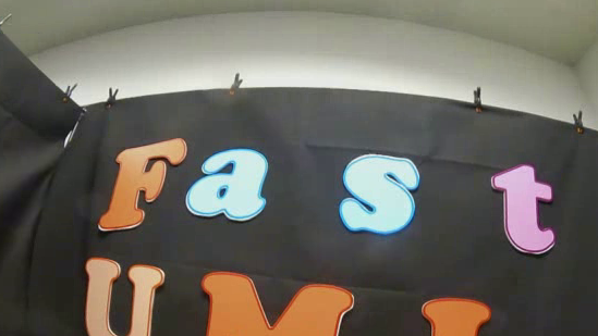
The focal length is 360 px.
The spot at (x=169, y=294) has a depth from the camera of 76.0 cm.
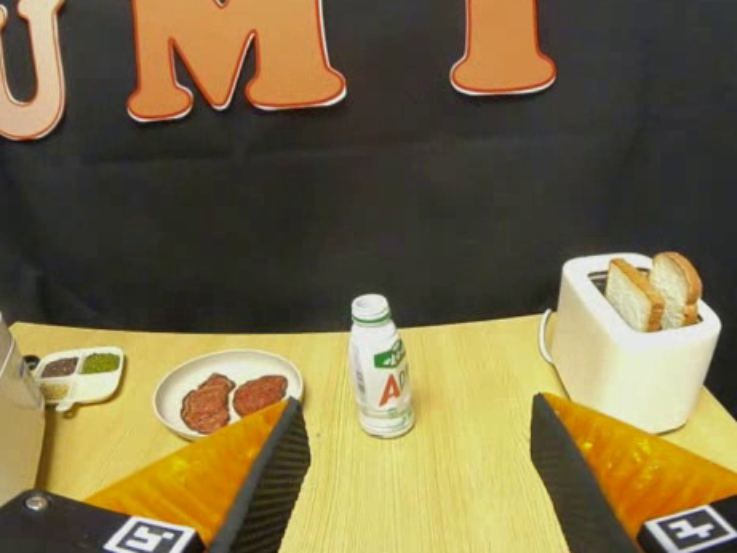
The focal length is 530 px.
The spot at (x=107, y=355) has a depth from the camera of 78.7 cm.
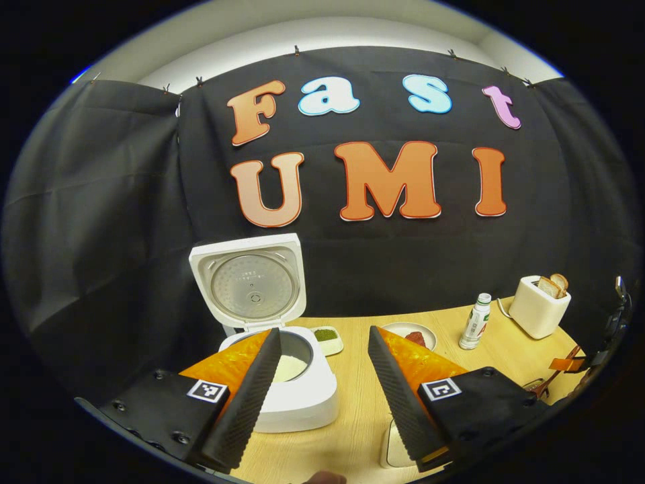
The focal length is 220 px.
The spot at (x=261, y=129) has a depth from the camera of 76.0 cm.
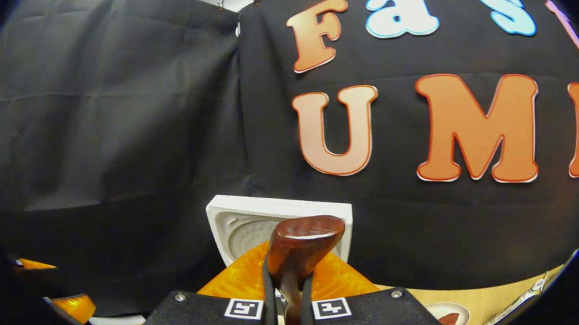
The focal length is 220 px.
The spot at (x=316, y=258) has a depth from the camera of 9.0 cm.
